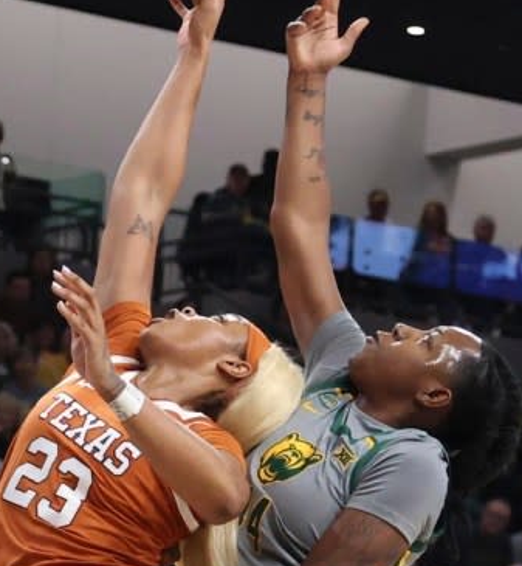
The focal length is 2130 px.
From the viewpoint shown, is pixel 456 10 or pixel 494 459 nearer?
pixel 494 459

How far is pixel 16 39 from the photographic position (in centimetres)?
1848

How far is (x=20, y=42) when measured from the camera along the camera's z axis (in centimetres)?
1851

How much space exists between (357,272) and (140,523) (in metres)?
11.1

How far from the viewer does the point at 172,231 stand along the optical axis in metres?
16.1

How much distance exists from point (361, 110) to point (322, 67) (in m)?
15.6

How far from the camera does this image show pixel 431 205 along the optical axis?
1646 cm

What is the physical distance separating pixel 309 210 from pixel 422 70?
1024 cm

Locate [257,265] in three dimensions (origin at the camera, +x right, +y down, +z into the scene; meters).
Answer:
(-0.02, -0.12, 14.83)

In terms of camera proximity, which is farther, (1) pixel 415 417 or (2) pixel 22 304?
(2) pixel 22 304

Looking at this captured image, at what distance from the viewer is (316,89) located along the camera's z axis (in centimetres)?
451

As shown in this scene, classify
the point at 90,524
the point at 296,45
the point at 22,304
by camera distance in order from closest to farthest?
the point at 90,524
the point at 296,45
the point at 22,304

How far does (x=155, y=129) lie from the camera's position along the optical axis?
4.41 metres

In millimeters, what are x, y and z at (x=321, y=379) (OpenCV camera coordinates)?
(120, 191, 4249)

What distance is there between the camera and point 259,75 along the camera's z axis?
19394 mm

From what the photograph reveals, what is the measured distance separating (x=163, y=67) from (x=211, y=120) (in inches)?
24.9

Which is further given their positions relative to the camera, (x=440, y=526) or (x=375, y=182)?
(x=375, y=182)

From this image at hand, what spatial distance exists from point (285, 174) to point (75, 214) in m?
10.7

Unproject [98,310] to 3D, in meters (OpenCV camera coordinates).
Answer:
(-0.28, 0.05, 3.64)

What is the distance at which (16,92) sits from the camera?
18355 millimetres

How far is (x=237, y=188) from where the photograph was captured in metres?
15.5

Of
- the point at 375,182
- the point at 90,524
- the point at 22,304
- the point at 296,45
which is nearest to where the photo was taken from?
the point at 90,524

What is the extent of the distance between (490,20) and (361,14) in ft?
2.66
